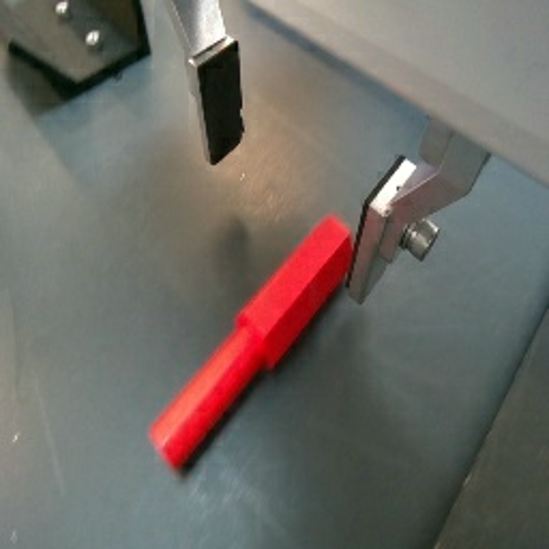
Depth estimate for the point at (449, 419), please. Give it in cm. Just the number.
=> 13.0
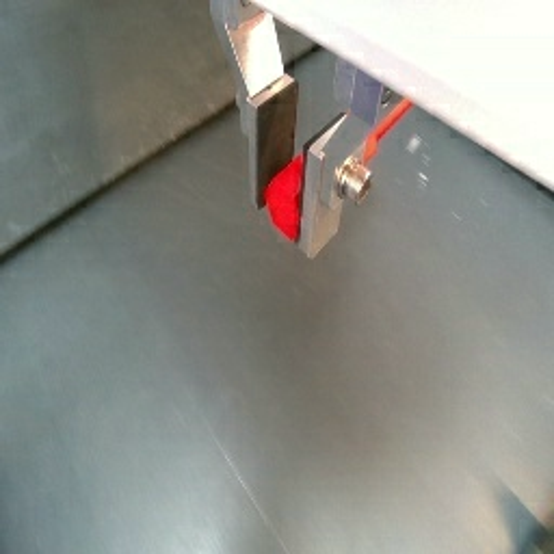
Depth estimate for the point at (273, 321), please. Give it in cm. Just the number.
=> 19.7
